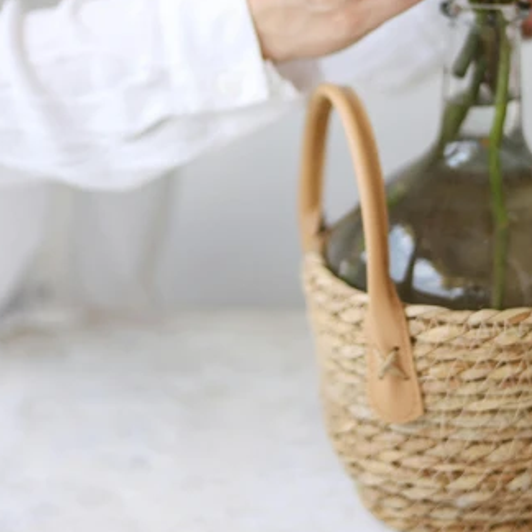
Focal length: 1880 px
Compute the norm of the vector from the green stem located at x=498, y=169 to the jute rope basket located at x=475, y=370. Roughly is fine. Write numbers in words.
Twelve centimetres.
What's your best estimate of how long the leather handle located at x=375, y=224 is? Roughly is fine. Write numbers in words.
Twenty centimetres.
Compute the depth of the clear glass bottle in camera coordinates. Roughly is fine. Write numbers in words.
One hundred eleven centimetres.
